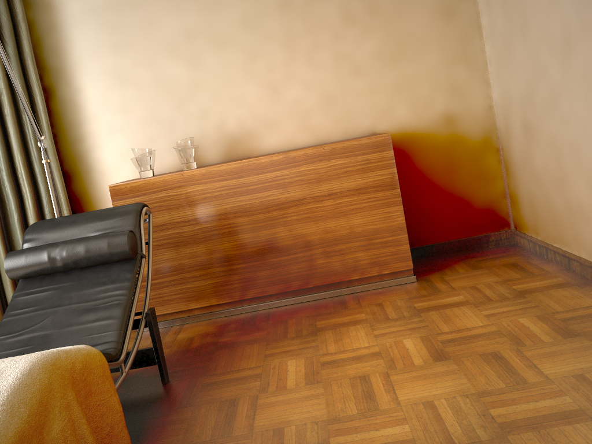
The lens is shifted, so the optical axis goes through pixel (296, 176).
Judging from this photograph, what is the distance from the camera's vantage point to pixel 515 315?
2.31 m

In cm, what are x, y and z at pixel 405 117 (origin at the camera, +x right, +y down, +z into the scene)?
(73, -39, 339)

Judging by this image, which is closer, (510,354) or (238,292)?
(510,354)

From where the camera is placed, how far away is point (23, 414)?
1.23 metres

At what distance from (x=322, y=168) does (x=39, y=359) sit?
1874 mm

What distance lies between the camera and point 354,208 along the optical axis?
9.81 ft

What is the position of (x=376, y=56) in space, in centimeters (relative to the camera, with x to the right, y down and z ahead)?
(53, -79, 336)

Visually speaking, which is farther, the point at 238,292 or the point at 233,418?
the point at 238,292

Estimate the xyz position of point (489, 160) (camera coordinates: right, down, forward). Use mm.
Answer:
(1296, -104, 3413)

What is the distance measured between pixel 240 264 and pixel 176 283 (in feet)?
1.31

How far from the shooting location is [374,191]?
298 centimetres

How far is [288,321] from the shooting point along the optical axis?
109 inches

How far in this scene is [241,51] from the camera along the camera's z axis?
3.36m

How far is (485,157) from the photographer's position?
3.41m

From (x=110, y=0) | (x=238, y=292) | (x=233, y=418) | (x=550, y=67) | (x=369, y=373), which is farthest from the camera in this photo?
(x=110, y=0)

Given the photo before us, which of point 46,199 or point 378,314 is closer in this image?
point 378,314

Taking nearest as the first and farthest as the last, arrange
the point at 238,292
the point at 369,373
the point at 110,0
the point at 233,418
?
the point at 233,418, the point at 369,373, the point at 238,292, the point at 110,0

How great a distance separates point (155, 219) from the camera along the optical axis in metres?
2.99

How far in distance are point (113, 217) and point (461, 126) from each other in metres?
2.26

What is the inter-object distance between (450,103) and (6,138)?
278cm

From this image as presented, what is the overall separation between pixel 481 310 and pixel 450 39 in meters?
1.79

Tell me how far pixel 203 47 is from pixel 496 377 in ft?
8.39

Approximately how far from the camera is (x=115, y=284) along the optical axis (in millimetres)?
2203
